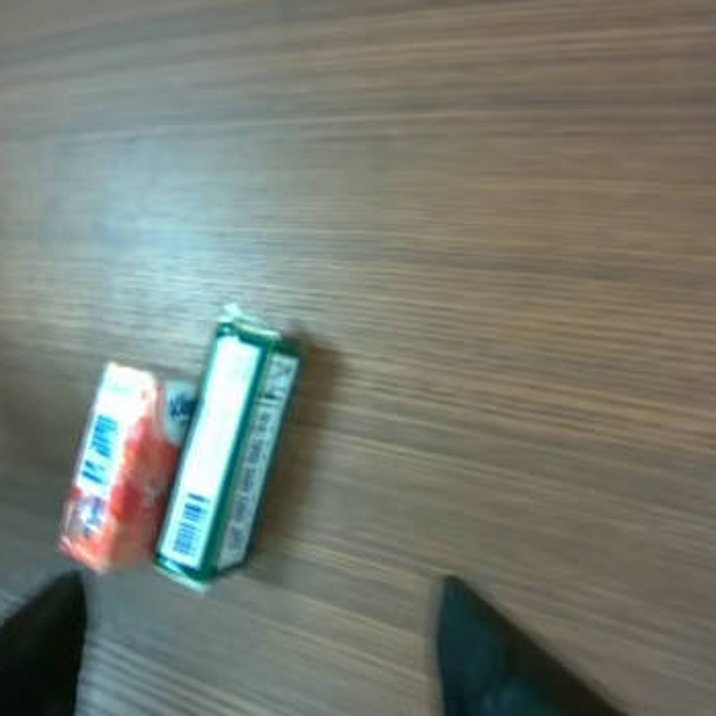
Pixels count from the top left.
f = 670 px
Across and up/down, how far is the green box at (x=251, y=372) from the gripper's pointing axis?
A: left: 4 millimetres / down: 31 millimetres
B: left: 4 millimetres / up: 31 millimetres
A
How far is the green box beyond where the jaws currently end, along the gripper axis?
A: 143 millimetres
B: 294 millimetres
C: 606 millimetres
A
